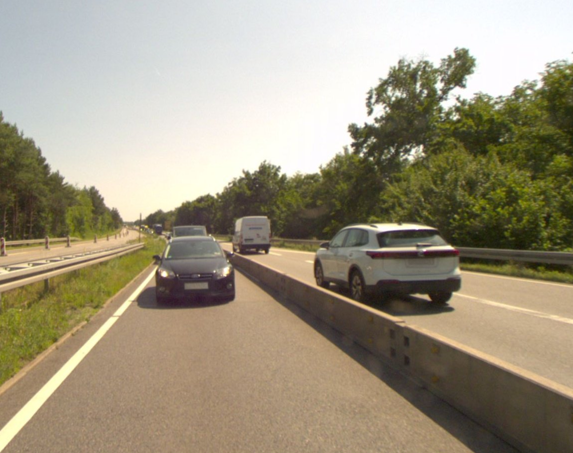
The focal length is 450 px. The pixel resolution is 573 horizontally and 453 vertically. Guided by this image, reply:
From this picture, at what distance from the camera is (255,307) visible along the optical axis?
1012cm

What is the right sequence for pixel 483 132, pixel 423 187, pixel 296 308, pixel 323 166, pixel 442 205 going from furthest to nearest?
pixel 323 166 > pixel 483 132 > pixel 423 187 > pixel 442 205 > pixel 296 308

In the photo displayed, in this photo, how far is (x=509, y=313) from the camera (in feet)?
22.1

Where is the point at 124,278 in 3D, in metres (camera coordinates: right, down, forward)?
(-5.45, 1.72, 14.26)

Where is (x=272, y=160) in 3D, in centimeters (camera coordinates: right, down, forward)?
(-305, -1008, 7158)

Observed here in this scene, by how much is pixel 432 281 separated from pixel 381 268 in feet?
4.97

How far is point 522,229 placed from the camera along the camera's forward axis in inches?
821

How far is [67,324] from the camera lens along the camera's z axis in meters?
7.33

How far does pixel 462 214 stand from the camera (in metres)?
21.9

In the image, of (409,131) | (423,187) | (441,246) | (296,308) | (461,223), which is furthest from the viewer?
(409,131)

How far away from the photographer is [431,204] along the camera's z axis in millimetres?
25814

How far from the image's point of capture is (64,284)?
33.9 feet

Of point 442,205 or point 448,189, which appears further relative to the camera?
point 448,189

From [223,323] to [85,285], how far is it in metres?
4.12

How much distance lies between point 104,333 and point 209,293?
2.58 m

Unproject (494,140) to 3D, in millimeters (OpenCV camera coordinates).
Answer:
(13481, -5762, 34853)

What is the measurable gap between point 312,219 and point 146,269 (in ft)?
173

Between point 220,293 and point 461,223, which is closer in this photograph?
point 220,293

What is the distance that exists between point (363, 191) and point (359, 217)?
30.8 feet

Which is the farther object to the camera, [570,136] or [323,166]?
[323,166]

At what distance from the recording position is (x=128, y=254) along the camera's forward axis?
2180cm

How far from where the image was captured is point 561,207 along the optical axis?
21.6m

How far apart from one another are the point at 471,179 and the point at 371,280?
1747cm
